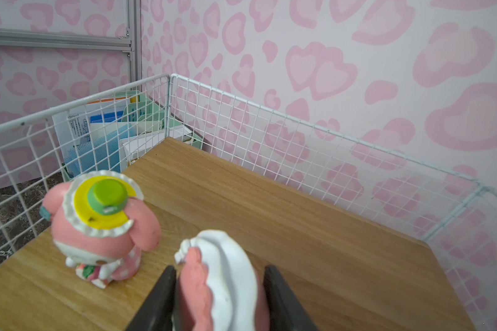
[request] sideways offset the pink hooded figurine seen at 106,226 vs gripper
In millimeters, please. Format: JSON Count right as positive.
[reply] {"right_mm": -49}
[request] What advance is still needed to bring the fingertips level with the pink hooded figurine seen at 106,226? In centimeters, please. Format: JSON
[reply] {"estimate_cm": 0.5}
